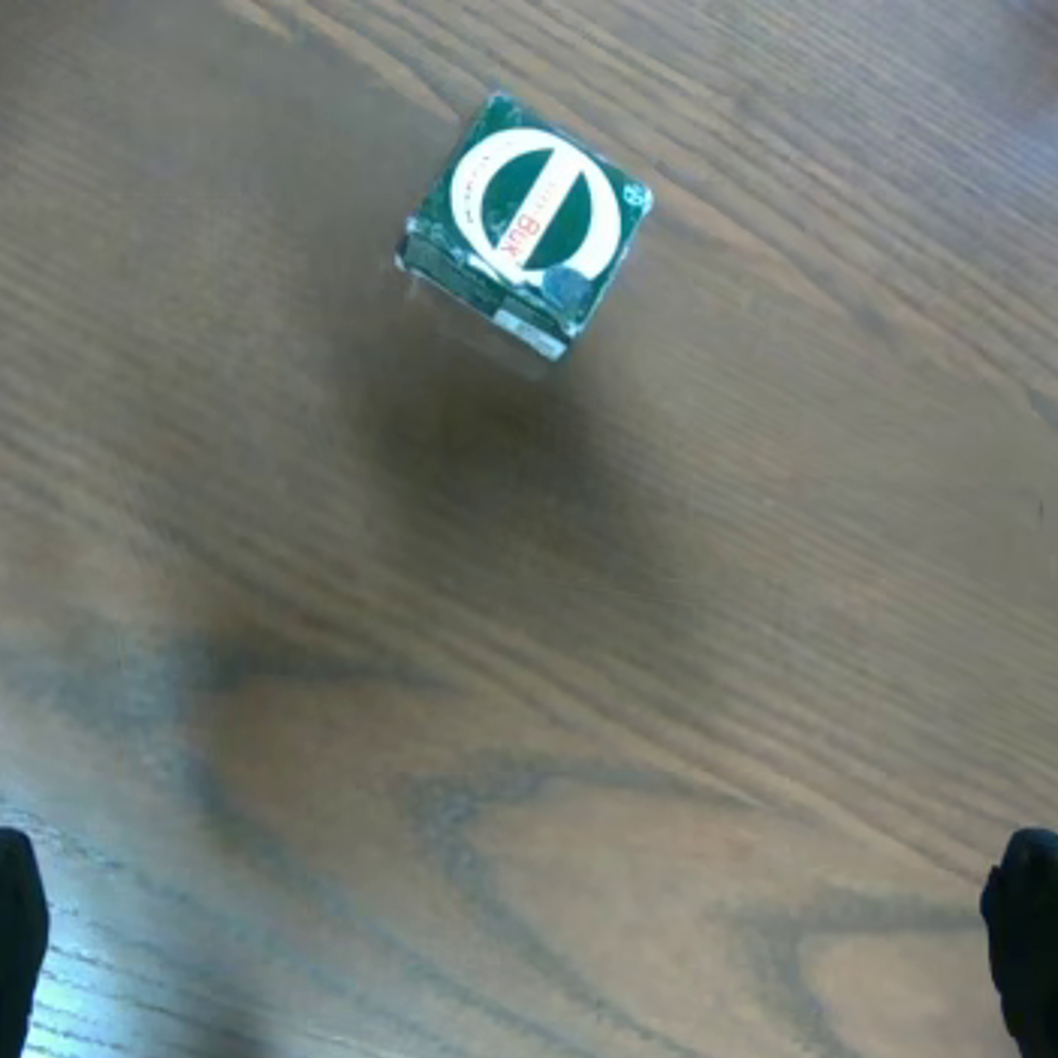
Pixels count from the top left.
Q: How wide is the green packet from the gripper's point of view in inches? Use a full sentence.
A: Width-wise, the green packet comes in at 2.4 in.
Q: What distance separates the green packet from the camera in inches? Use a full sentence.
A: From the lens, the green packet is about 11.8 in away.
